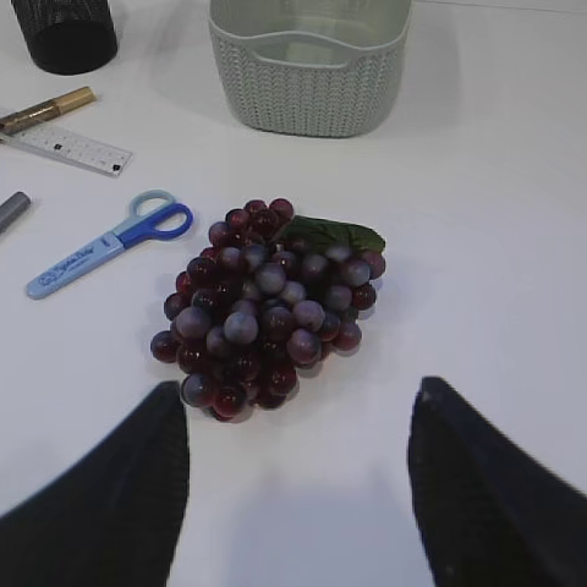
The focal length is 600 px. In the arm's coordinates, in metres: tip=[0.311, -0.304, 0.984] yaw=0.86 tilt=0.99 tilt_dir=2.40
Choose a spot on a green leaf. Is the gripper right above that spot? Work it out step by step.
Green leaf: at (319, 231)
Going straight down, the gripper lands at: (270, 552)
Error right in the image ≈ 0.027 m
Error up in the image ≈ 0.175 m
Image right, in the arm's axes = (cos(yaw), sin(yaw)) = (cos(0.86), sin(0.86)) = (0.652, 0.758)
Image up, in the arm's axes = (-sin(yaw), cos(yaw)) = (-0.758, 0.652)
Move = error right × image right + error up × image up = 0.027 × (0.652, 0.758) + 0.175 × (-0.758, 0.652) = (-0.115, 0.135) m
Goal = tip + move = (0.311, -0.304) + (-0.115, 0.135) = (0.196, -0.169) m
Distance to move = √((-0.115)² + 0.135²) = 0.177 m
Lined up (within 0.02 m)? 0.177 ≥ 0.02, so no
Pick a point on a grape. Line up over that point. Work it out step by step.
Grape: at (241, 329)
Going straight down, the gripper lands at: (270, 552)
Error right in the image ≈ -0.017 m
Error up in the image ≈ 0.100 m
Image right, in the arm's axes = (cos(yaw), sin(yaw)) = (cos(0.86), sin(0.86)) = (0.652, 0.758)
Image up, in the arm's axes = (-sin(yaw), cos(yaw)) = (-0.758, 0.652)
Move = error right × image right + error up × image up = -0.017 × (0.652, 0.758) + 0.100 × (-0.758, 0.652) = (-0.087, 0.052) m
Goal = tip + move = (0.311, -0.304) + (-0.087, 0.052) = (0.224, -0.252) m
Distance to move = √((-0.087)² + 0.052²) = 0.101 m
Lined up before moving (within 0.02 m)? 0.101 ≥ 0.02, so no
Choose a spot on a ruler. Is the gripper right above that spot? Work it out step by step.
Ruler: at (50, 141)
Going straight down, the gripper lands at: (270, 552)
Error right in the image ≈ -0.180 m
Error up in the image ≈ 0.311 m
Image right, in the arm's axes = (cos(yaw), sin(yaw)) = (cos(0.86), sin(0.86)) = (0.652, 0.758)
Image up, in the arm's axes = (-sin(yaw), cos(yaw)) = (-0.758, 0.652)
Move = error right × image right + error up × image up = -0.180 × (0.652, 0.758) + 0.311 × (-0.758, 0.652) = (-0.353, 0.066) m
Goal = tip + move = (0.311, -0.304) + (-0.353, 0.066) = (-0.042, -0.238) m
Distance to move = √((-0.353)² + 0.066²) = 0.359 m
Lined up (within 0.02 m)? 0.359 ≥ 0.02, so no
